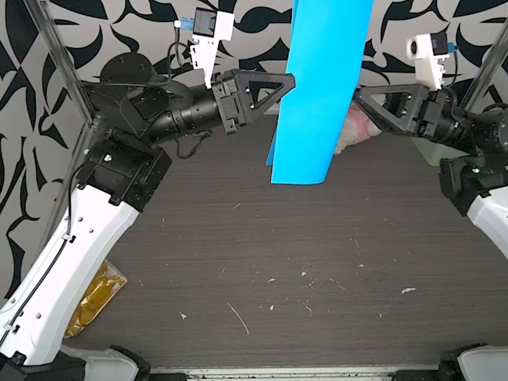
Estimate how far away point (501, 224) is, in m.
0.508
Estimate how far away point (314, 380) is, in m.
0.776
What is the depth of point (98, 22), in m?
1.018
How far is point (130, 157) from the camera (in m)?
0.456
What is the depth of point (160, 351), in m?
0.811
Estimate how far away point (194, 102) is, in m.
0.477
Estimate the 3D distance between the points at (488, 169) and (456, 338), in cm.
45.1
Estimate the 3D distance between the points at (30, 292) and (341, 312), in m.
0.646
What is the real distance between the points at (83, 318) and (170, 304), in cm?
17.7
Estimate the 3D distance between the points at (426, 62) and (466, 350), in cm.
49.4
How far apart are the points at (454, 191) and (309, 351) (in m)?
0.464
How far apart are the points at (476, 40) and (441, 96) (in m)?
0.705
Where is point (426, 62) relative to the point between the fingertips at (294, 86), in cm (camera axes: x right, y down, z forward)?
18.2, -3.8, 3.0
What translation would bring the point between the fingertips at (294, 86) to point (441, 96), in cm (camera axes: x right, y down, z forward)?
18.9, 1.2, 0.0
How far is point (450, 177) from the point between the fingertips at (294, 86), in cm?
25.7
